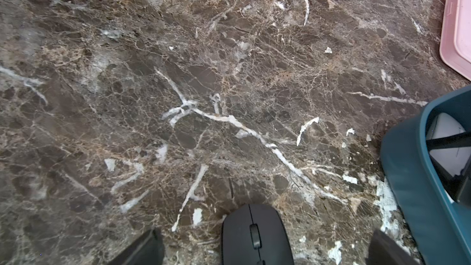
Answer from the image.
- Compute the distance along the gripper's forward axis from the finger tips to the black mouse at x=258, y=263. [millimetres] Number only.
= 38
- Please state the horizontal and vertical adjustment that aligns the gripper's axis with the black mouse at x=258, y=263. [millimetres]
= 4 left; 79 down
